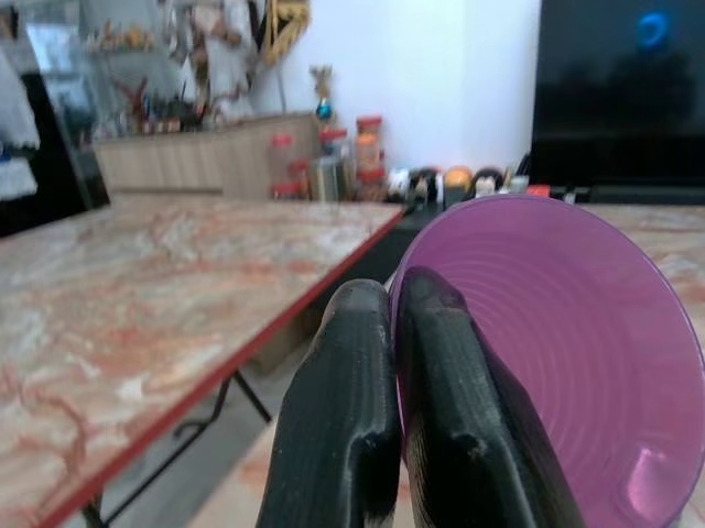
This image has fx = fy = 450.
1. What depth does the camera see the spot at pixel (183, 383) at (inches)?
Close to 18.1 inches.
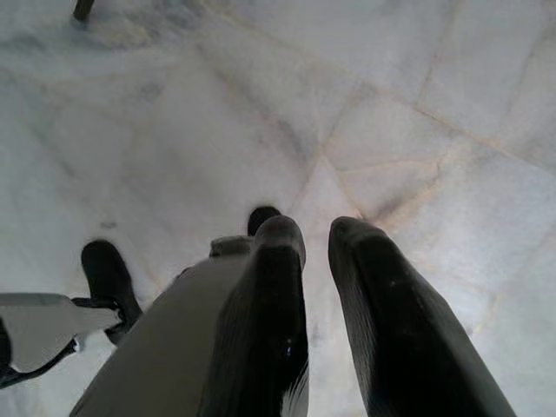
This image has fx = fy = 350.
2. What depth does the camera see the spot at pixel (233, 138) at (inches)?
Close to 24.7 inches.
